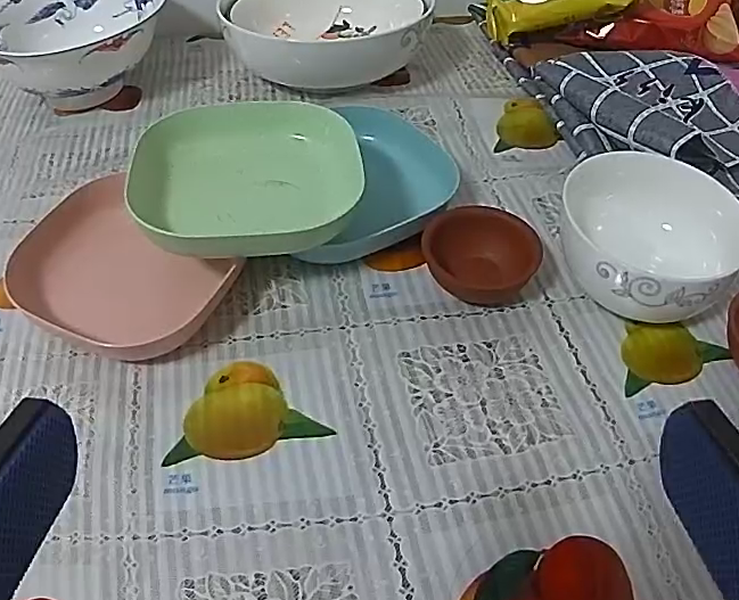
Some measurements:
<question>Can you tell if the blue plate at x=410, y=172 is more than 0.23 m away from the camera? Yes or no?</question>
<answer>yes</answer>
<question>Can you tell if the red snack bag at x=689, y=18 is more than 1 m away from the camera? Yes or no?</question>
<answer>no</answer>
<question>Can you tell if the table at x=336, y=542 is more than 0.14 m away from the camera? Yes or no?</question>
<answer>yes</answer>
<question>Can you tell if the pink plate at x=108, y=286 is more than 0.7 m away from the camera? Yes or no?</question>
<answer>no</answer>
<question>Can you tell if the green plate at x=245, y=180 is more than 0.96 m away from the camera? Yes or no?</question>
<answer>no</answer>
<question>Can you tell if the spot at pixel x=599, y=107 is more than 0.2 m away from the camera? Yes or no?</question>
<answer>yes</answer>
